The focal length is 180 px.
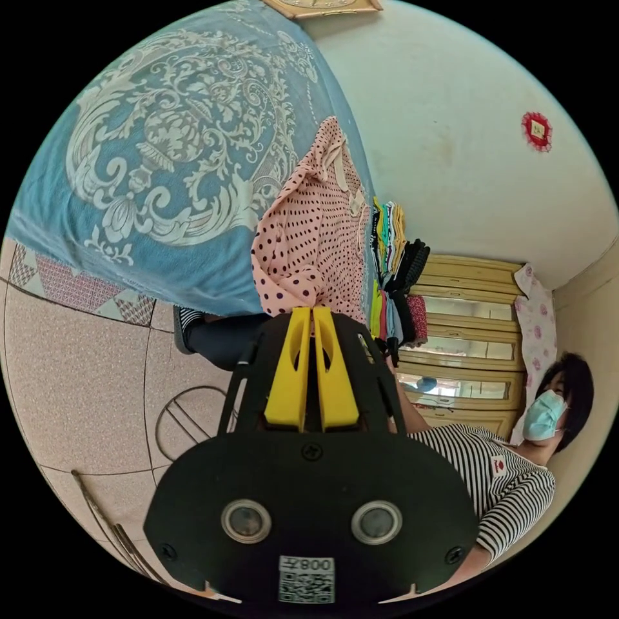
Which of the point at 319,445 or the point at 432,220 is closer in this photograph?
the point at 319,445

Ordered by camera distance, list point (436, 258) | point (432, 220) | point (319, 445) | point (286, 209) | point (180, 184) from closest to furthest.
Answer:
point (319, 445), point (180, 184), point (286, 209), point (432, 220), point (436, 258)

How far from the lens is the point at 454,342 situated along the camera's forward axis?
176.5cm

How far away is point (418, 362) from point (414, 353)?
0.419ft

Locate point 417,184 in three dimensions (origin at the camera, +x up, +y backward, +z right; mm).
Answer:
(1120, -1152, 908)

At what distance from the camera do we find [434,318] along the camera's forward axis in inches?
75.95

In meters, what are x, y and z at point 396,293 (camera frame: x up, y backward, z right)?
(0.231, -1.735, 0.869)

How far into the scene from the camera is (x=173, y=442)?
68.2 centimetres

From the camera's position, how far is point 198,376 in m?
0.88

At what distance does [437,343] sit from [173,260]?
241.5cm

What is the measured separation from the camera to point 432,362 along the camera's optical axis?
1.83m

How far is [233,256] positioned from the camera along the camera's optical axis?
23.6 cm

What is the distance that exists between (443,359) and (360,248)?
183.7 centimetres

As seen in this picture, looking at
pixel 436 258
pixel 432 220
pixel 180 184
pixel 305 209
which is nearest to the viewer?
pixel 180 184

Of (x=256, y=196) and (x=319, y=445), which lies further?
(x=256, y=196)

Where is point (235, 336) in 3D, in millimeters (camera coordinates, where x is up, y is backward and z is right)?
(-57, -455, -204)

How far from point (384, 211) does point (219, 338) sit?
4.892ft

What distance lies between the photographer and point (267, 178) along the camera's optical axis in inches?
10.72

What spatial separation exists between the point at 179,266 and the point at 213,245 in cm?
5.3

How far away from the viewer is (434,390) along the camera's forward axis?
1.76 metres

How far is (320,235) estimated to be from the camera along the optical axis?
1.485 ft

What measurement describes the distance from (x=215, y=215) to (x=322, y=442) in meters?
0.26

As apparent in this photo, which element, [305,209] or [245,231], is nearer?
[245,231]
